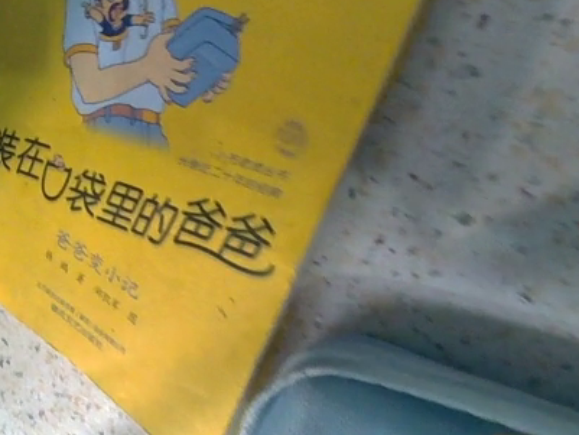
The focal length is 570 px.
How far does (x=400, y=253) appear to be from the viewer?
0.517 feet

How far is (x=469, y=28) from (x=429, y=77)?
0.014 meters

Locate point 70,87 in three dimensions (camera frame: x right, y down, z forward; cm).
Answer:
(-7.2, -4.3, 18.3)

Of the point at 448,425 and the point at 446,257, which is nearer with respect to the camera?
the point at 448,425

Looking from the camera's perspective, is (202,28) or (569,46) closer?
(569,46)

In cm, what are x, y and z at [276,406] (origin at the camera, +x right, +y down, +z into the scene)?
(-0.3, 5.0, 14.6)

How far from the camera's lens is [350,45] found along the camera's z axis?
0.140 m

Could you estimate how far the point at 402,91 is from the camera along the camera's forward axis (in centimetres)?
15.4

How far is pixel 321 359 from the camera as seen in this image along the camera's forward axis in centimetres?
14.6

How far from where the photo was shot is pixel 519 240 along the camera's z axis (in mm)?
146

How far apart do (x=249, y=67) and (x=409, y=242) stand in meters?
0.064

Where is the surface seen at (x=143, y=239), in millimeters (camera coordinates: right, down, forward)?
(-45, 7, 173)

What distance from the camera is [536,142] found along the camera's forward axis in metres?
0.142

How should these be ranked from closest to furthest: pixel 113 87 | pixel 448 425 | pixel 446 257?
1. pixel 448 425
2. pixel 446 257
3. pixel 113 87

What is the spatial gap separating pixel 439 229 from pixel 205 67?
0.078 metres

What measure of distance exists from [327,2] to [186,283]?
8.5 cm

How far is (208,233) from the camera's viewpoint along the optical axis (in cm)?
16.2

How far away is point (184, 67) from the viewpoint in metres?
0.163

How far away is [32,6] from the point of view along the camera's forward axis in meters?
0.187

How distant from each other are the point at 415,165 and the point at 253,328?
6.2cm

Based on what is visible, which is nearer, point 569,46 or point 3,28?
point 569,46

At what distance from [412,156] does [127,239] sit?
0.293 feet

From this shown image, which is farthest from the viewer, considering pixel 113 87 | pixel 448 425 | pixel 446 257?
pixel 113 87
